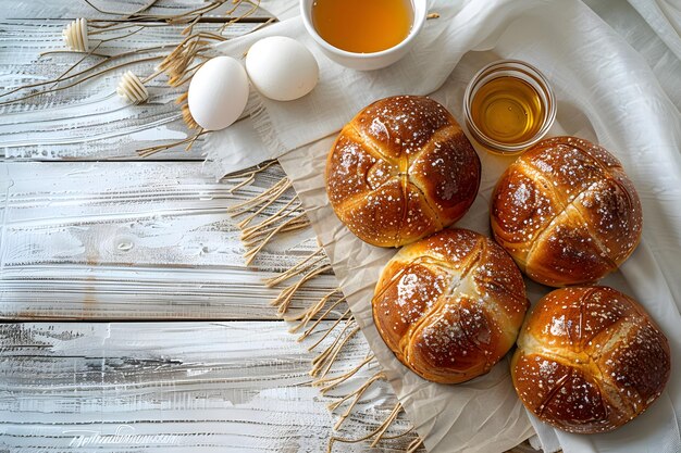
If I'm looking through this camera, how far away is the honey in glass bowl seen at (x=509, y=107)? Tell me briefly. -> The honey in glass bowl seen at (x=509, y=107) sits about 751 mm away.
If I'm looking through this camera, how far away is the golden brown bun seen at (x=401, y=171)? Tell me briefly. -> The golden brown bun seen at (x=401, y=171) sits about 695 mm away.
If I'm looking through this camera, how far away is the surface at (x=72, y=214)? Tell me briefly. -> The surface at (x=72, y=214) sits about 756 mm away.
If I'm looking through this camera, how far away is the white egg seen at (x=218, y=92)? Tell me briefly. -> The white egg seen at (x=218, y=92) sits about 718 mm away.
